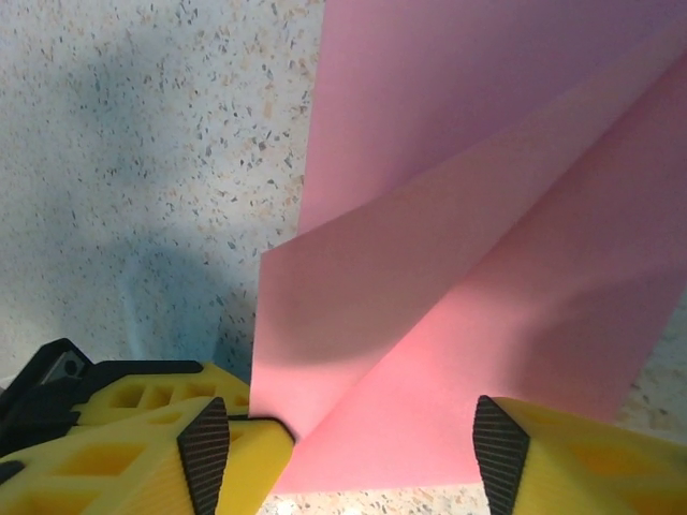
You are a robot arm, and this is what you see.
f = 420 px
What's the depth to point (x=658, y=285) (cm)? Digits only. 7.9
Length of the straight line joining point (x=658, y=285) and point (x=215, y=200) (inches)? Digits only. 5.3
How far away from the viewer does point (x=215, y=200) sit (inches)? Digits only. 6.2
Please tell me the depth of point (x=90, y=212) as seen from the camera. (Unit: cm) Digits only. 22.8
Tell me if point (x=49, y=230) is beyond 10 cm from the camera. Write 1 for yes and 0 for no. 1
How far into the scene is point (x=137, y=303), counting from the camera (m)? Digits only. 0.216
